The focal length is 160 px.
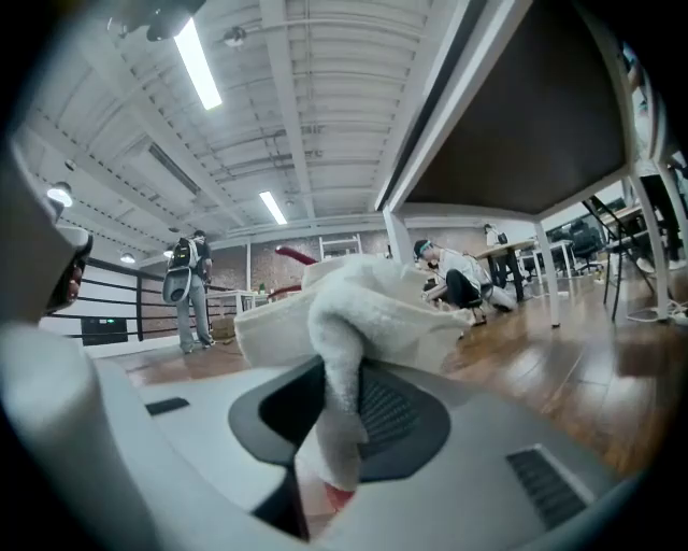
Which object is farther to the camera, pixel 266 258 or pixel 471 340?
pixel 266 258

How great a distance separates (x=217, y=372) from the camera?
0.830 m

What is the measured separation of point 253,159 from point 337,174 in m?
1.603

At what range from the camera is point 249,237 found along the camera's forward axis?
4.189m

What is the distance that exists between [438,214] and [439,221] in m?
4.670

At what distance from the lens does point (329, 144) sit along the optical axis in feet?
7.364

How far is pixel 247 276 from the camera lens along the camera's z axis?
4040 mm

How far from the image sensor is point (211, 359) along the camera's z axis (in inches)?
42.85

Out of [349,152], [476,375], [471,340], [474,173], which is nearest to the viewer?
[474,173]

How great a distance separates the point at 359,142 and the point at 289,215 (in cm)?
256.8

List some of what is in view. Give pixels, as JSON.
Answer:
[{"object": "cloth", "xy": [366, 306]}]

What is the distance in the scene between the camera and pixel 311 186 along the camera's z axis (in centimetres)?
322.5

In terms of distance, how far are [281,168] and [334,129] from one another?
1200mm

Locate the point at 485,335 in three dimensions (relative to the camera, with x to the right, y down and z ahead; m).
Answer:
(1.019, 0.444, 0.905)

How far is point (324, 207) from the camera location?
4.066 metres

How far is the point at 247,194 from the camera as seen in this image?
3.031 metres

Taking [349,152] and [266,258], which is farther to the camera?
[266,258]

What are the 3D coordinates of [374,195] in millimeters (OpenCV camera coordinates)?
(708, -1785, 3462)
